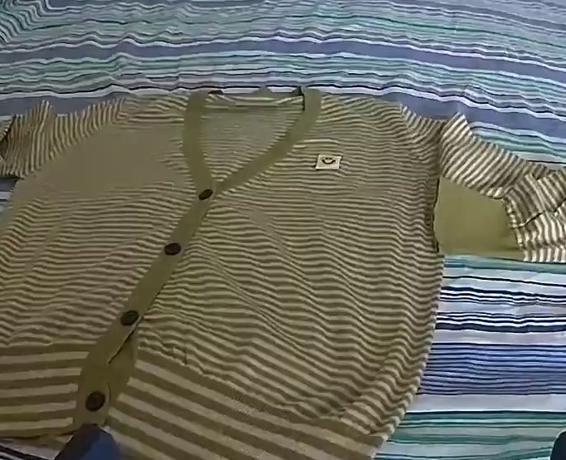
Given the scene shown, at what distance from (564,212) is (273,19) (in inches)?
26.78

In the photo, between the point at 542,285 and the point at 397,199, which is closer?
the point at 542,285

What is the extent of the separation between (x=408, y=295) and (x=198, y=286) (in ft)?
0.562

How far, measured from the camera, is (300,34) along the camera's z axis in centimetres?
86.9

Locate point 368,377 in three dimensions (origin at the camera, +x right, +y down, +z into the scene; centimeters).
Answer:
(6.0, 10.3, 34.6)

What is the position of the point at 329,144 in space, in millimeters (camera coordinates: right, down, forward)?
(53, -99, 585)

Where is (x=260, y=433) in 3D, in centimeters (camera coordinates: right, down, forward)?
(-1.6, 13.0, 31.1)

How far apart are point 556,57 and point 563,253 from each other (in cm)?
57.2

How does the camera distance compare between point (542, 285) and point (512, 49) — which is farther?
point (512, 49)

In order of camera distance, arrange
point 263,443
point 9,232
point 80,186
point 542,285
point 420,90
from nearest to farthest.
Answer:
point 263,443, point 542,285, point 9,232, point 80,186, point 420,90

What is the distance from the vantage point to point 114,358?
1.192 ft

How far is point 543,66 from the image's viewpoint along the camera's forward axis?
789mm

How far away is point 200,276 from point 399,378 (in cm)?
18.3

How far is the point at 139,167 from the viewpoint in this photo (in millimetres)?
570

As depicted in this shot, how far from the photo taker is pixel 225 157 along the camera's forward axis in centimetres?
57.9

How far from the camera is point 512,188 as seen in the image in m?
0.499

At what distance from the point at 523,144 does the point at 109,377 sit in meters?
0.532

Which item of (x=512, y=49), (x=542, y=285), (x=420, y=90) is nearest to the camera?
(x=542, y=285)

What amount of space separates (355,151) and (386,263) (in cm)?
18.3

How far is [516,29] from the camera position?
934 mm

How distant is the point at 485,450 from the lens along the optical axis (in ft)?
0.953

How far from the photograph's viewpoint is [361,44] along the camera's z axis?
0.828 metres

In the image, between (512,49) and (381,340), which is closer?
(381,340)
